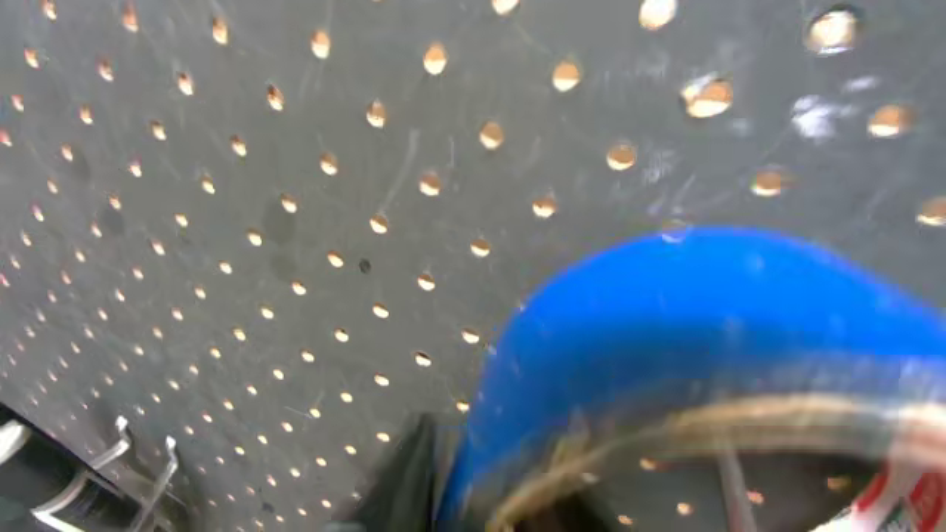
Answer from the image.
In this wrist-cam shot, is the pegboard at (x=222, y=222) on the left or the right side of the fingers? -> Left.
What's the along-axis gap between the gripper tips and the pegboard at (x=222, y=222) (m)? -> 0.060 m.
